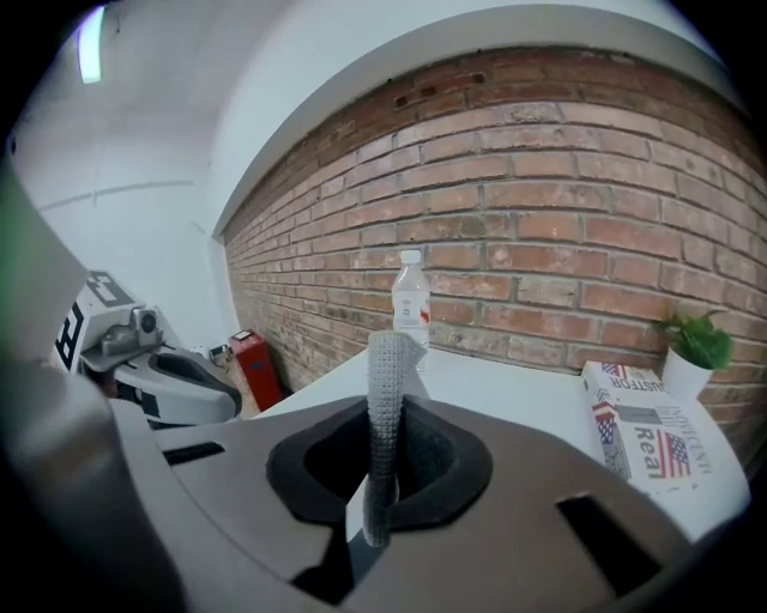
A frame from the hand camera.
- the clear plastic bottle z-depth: 281mm
